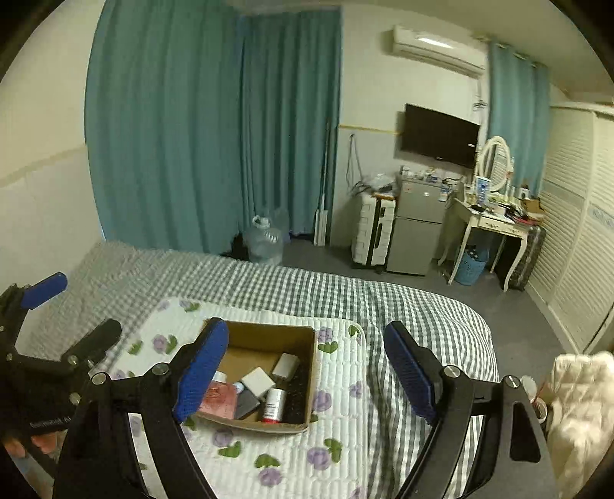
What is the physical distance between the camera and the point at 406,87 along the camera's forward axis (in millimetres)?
1536

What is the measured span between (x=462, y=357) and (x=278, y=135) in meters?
2.222

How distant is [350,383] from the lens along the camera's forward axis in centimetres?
42.3

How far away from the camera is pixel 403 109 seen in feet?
5.394

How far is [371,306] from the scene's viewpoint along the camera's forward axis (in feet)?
1.962

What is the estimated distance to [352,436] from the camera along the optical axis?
32.7 centimetres

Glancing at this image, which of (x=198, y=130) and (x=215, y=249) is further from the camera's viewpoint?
(x=215, y=249)

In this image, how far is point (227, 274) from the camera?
69.1 centimetres

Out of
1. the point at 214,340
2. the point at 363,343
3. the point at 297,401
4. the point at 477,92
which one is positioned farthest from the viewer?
the point at 477,92

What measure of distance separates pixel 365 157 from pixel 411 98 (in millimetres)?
735

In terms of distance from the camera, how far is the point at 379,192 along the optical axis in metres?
1.722

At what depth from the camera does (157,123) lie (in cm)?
100.8

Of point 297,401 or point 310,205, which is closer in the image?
point 297,401

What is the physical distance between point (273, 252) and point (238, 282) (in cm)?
115.5

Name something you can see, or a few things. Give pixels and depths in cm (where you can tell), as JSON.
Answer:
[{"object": "small fridge", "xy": [412, 230], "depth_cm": 176.3}, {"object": "white garment", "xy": [578, 403]}, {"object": "rose box", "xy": [219, 397], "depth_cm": 35.6}, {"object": "water jug", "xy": [264, 239]}, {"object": "checked bedspread", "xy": [422, 307], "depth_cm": 56.8}, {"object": "flowered quilt", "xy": [307, 456], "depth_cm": 30.9}]

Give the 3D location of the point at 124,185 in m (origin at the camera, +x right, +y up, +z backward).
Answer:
(-0.942, 0.372, -0.913)

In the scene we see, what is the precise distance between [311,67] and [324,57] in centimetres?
17.2

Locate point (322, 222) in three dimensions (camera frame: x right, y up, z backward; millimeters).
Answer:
(151, 348, -2332)
